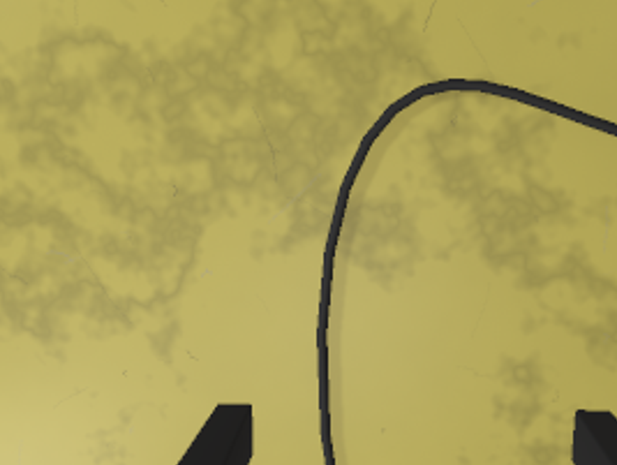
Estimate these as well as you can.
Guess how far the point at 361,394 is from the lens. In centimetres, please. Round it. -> Approximately 26 centimetres.
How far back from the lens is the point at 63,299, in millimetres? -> About 279 millimetres.
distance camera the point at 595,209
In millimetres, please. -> Looks like 235 millimetres.
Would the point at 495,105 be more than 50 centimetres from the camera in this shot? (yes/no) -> No.
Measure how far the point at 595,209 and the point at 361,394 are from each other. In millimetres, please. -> It comes to 125 millimetres.
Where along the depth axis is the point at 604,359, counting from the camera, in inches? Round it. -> Its depth is about 10 inches.
